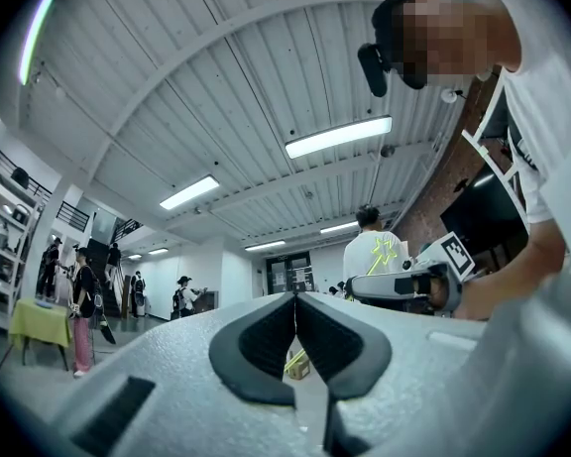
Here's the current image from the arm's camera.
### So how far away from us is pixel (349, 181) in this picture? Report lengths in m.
2.698 m

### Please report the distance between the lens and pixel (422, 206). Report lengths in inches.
101.1 in

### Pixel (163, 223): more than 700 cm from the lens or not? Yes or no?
No

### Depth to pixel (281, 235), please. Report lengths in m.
4.410 m

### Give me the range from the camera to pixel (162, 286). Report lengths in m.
4.141 m

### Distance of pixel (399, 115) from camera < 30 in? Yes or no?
No

